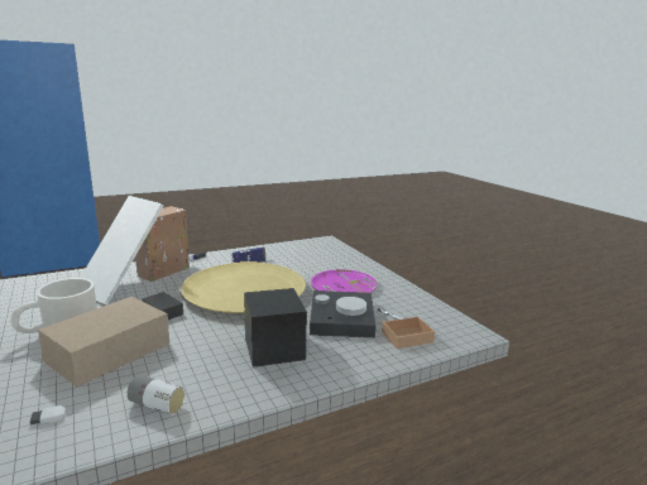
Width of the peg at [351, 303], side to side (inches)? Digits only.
2
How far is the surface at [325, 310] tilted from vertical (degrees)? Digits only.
89
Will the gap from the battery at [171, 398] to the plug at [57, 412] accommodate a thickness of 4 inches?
Nope
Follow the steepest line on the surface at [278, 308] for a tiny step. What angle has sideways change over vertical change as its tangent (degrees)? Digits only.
88
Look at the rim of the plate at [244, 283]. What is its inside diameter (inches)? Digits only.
9
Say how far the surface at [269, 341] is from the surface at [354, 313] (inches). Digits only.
7
